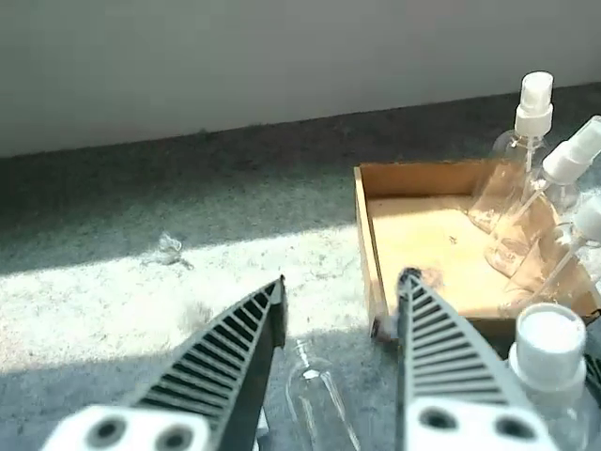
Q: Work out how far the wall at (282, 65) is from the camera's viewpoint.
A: 438 millimetres
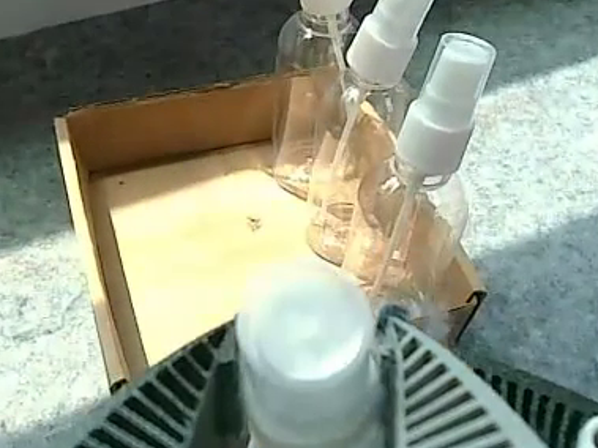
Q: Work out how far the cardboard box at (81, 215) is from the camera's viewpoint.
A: 302 millimetres
